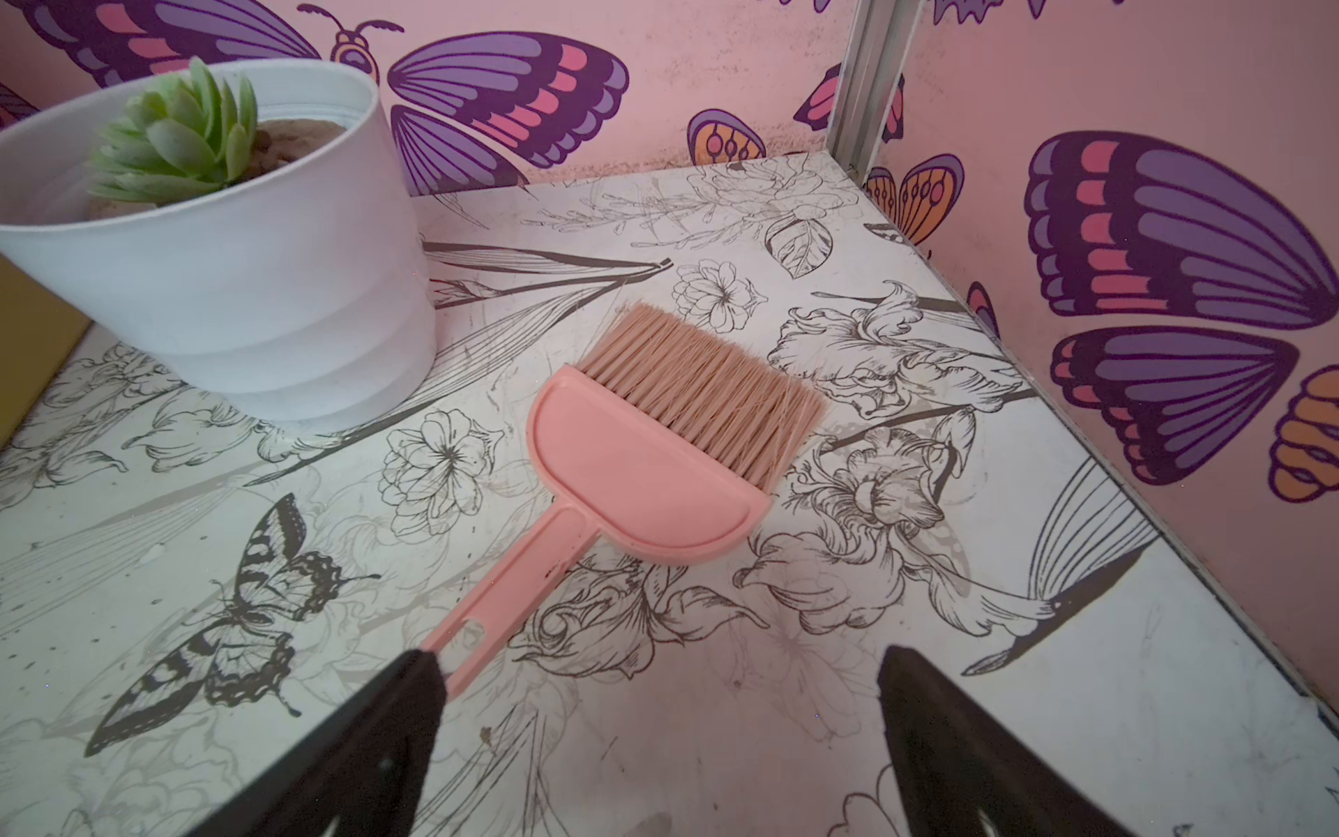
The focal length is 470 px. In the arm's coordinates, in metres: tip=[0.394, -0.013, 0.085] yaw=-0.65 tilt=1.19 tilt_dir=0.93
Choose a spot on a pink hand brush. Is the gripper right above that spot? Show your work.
Pink hand brush: at (667, 431)
Going straight down, the gripper lands at: (662, 748)
Gap right in the picture: about 0.000 m
Gap up in the picture: about 0.113 m
Picture right, in the arm's axes = (cos(yaw), sin(yaw)) = (cos(-0.65), sin(-0.65)) = (0.796, -0.605)
Picture up, in the arm's axes = (-sin(yaw), cos(yaw)) = (0.605, 0.796)
Move = gap right * picture right + gap up * picture up = 0.000 * (0.796, -0.605) + 0.113 * (0.605, 0.796) = (0.068, 0.090) m
Target = tip + move = (0.394, -0.013) + (0.068, 0.090) = (0.462, 0.077) m
Length of the move = sqrt(0.068^2 + 0.090^2) = 0.113 m
Lined up (within 0.02 m)? 0.113 >= 0.02, so no
